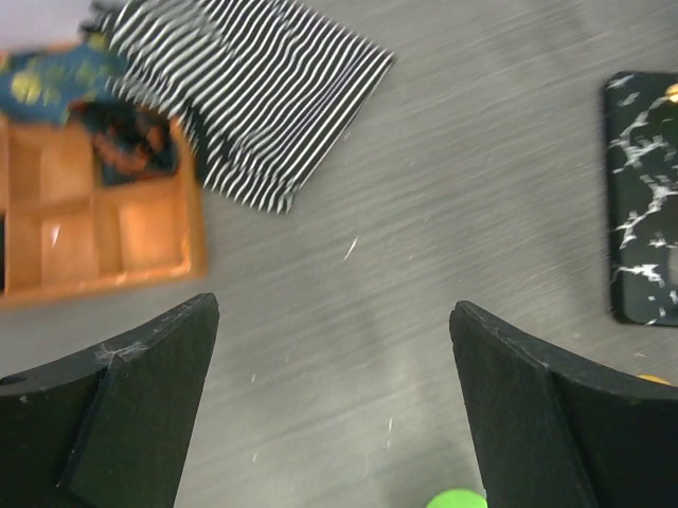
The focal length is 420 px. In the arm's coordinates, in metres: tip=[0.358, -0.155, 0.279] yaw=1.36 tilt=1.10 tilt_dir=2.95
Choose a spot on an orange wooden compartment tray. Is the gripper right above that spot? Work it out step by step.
Orange wooden compartment tray: at (81, 238)
Spot straight below the gripper: (348, 332)
Error right in the picture ≈ -0.281 m
Error up in the picture ≈ 0.094 m
Picture right, in the arm's axes = (cos(yaw), sin(yaw)) = (cos(1.36), sin(1.36)) = (0.209, 0.978)
Picture up, in the arm's axes = (-sin(yaw), cos(yaw)) = (-0.978, 0.209)
Move = error right · picture right + error up · picture up = -0.281 · (0.209, 0.978) + 0.094 · (-0.978, 0.209) = (-0.151, -0.255) m
Target = tip + move = (0.358, -0.155) + (-0.151, -0.255) = (0.207, -0.410) m
Length of the move = √((-0.151)² + (-0.255)²) = 0.296 m
Lined up (within 0.02 m)? 0.296 ≥ 0.02, so no
